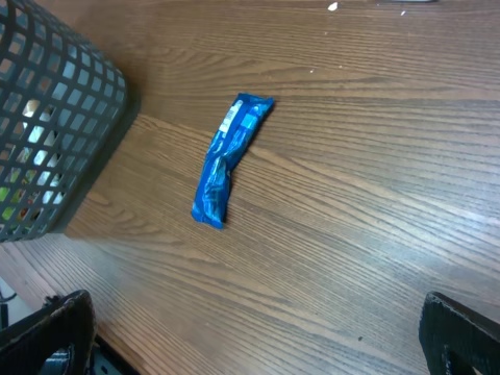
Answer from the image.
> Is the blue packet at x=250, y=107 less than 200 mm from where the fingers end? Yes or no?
no
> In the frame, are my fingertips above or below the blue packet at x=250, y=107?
below
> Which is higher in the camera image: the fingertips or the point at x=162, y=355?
the fingertips
